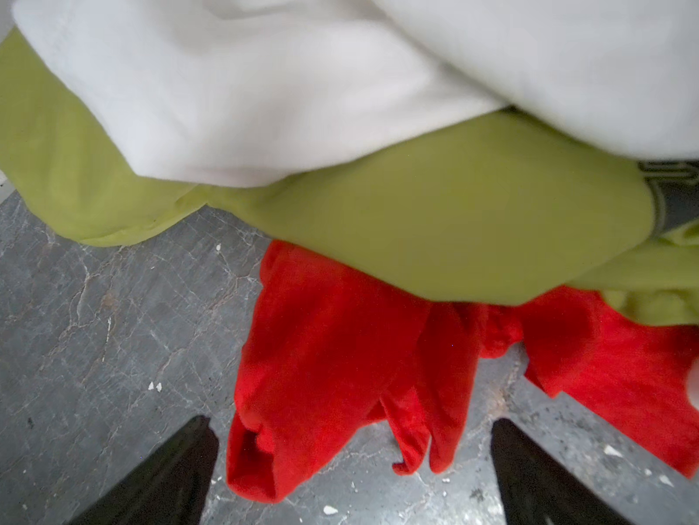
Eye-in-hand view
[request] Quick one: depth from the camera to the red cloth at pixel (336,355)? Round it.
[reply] 0.10 m
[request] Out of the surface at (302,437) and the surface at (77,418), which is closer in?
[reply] The surface at (302,437)
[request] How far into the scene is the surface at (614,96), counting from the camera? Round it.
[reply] 0.07 m
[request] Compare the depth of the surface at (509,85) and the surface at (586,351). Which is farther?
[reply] The surface at (586,351)
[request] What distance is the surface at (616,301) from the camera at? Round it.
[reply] 0.10 m
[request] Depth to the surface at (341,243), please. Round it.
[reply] 0.10 m
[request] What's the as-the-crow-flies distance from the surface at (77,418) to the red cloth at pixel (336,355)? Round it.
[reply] 0.27 m
